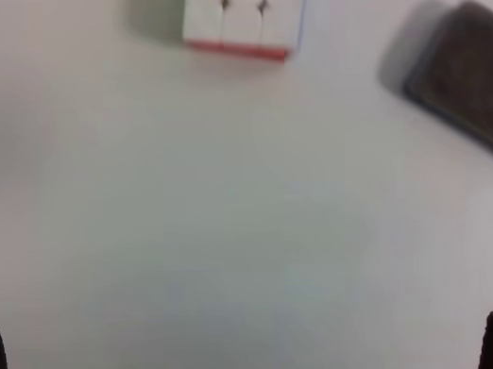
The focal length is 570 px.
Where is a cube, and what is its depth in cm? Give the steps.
Pixel: (263, 28)
Edge pixels: (183, 30), (300, 30)
Size in pixels = 300 - 183 = 117 px
Real size ≈ 5.5 cm
Distance = focal length × real size / size in pixels = 570 × 5.5 / 117 = 26.8 cm
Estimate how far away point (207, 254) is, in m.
0.351
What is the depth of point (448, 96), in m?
0.308
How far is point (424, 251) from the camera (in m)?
0.347
